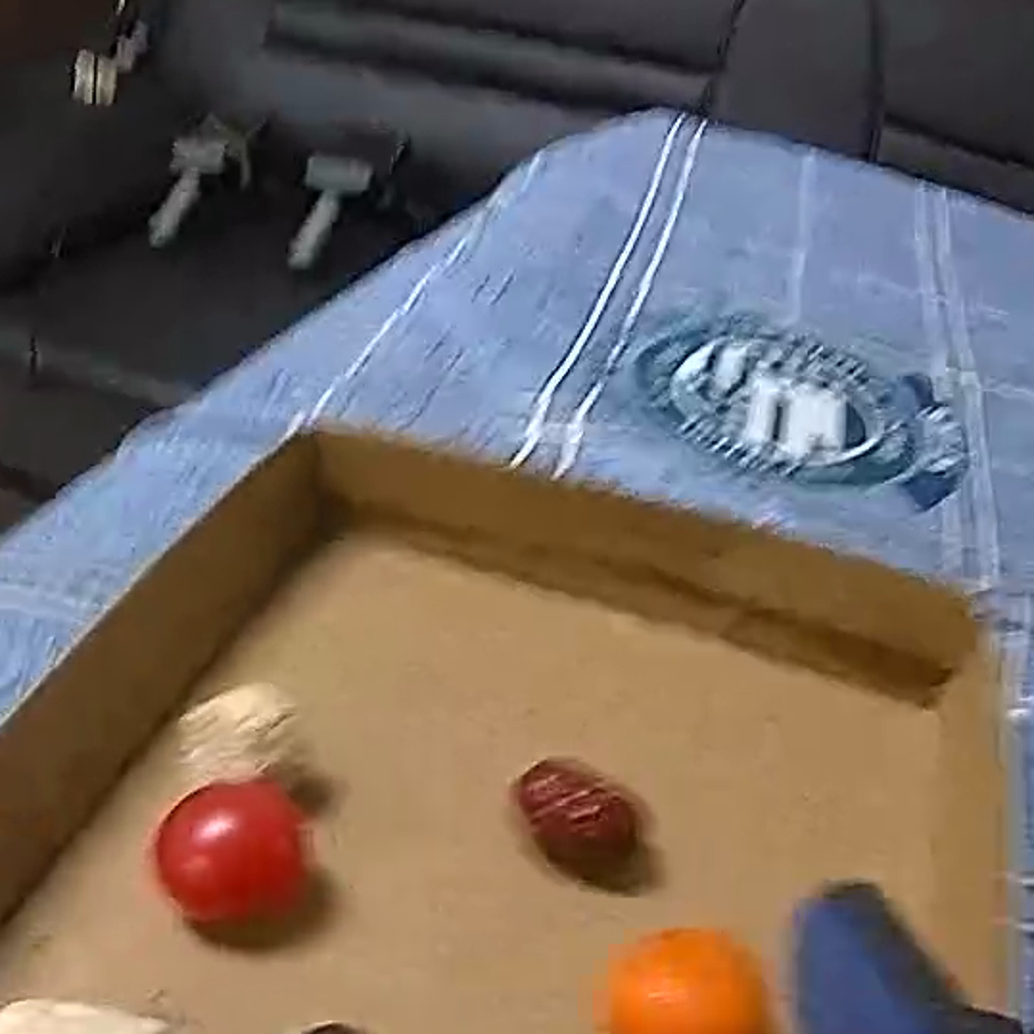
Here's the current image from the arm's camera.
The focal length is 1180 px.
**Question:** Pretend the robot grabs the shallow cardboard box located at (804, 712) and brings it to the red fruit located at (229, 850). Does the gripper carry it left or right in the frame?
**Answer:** left

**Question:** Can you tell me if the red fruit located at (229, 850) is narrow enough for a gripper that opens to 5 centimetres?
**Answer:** Yep.

